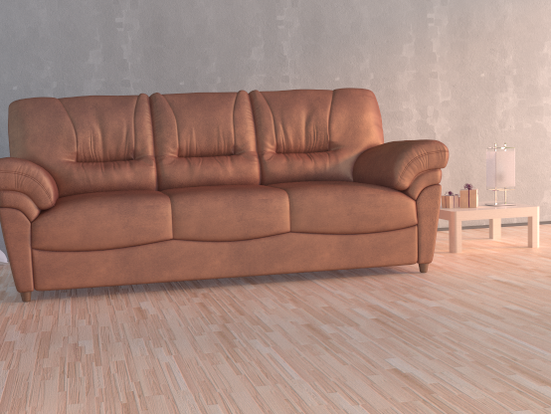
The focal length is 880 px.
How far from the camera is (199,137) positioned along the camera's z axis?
15.6 ft

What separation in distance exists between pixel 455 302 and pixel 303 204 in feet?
3.04

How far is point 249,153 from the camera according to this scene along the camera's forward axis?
15.7 ft

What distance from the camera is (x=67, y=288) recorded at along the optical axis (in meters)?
3.98

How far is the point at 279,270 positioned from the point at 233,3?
2.30 m

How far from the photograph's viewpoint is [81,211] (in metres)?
3.96

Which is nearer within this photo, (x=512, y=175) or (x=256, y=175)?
(x=256, y=175)

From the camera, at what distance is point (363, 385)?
8.02ft

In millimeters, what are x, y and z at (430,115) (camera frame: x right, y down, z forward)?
(1067, -626, 6166)

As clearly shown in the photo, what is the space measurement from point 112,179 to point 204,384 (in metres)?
2.24

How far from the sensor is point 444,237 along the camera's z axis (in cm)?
584

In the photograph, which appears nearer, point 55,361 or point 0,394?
point 0,394

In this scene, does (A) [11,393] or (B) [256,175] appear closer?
(A) [11,393]

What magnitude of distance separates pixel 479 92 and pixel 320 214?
8.23 ft

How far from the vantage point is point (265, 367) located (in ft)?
8.77

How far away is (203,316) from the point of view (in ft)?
11.4

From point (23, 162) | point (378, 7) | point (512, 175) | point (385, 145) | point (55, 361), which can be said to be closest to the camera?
point (55, 361)

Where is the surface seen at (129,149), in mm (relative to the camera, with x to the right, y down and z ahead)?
(-775, -303, 4693)

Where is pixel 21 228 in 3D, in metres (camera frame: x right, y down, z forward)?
(-1.13, 0.10, 3.91)

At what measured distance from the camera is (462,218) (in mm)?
5052

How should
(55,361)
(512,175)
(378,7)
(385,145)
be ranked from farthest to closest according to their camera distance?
(378,7), (512,175), (385,145), (55,361)

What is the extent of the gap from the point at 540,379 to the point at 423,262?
192 centimetres

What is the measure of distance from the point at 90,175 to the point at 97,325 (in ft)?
4.42
